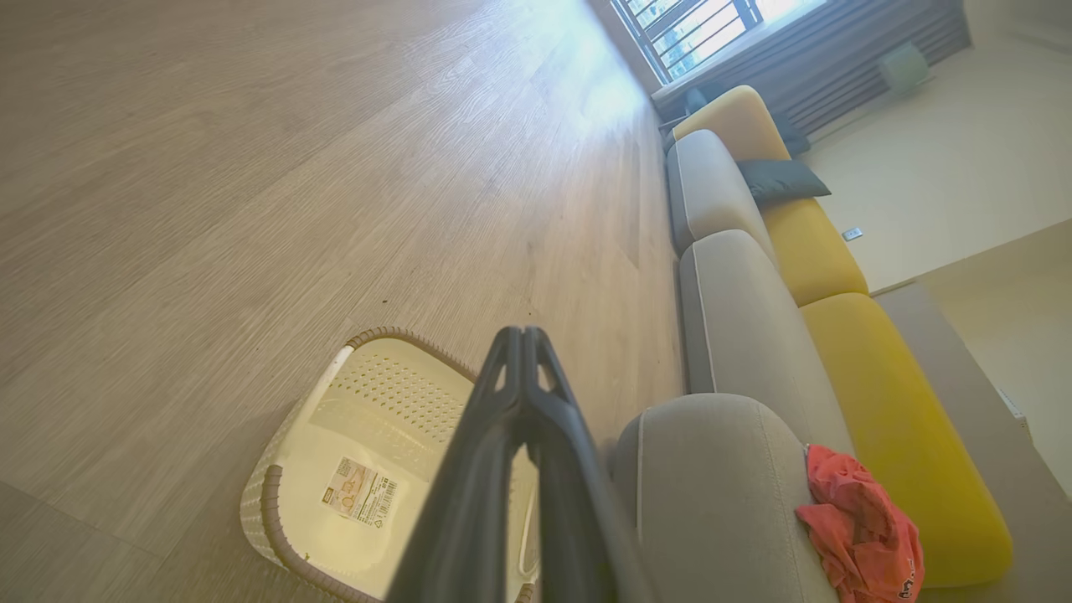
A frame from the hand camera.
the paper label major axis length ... 8 cm
